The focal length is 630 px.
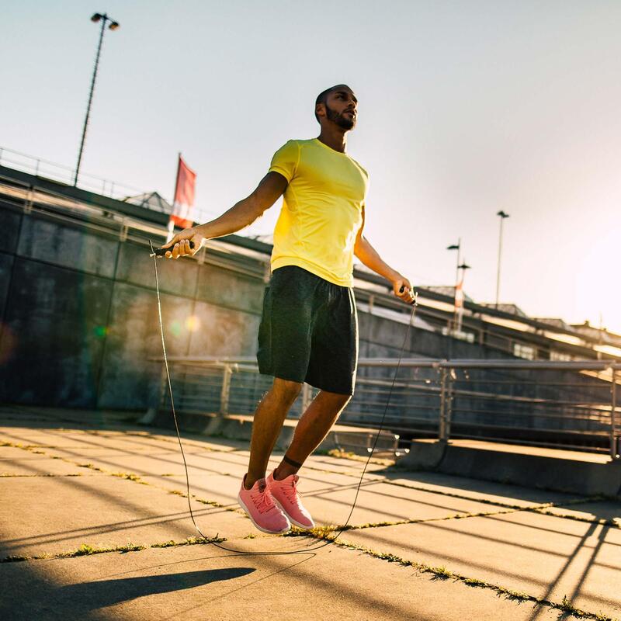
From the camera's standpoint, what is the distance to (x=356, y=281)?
23.0 m

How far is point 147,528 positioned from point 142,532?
0.08 m

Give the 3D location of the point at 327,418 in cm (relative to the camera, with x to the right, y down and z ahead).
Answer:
(7, 45, 261)

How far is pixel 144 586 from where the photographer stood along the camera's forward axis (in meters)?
1.64

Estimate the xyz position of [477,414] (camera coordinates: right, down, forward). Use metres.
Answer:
(5.37, 3.37, 20.22)

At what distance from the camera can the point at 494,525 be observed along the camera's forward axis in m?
3.08

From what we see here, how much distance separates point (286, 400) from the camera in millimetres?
2426

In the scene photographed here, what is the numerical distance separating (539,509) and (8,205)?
10204mm

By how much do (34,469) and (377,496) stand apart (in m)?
1.99

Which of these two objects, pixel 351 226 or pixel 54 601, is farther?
pixel 351 226

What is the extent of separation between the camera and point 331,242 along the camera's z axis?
2.62m

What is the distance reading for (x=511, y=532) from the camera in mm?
2920

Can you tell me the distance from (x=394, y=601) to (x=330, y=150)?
1843mm

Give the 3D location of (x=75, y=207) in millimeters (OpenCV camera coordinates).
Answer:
(-4666, -2044, 12453)

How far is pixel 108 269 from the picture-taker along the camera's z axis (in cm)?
1214

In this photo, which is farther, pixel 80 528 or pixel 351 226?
pixel 351 226

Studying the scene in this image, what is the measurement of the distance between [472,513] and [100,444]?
3462 millimetres

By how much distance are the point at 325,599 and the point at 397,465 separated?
14.0ft

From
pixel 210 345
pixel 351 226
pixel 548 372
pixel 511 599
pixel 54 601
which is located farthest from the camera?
pixel 548 372

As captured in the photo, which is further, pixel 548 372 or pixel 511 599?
pixel 548 372

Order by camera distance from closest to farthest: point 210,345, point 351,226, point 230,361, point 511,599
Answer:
point 511,599
point 351,226
point 230,361
point 210,345

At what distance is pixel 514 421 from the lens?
818 inches

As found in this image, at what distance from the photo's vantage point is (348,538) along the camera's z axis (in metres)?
2.44
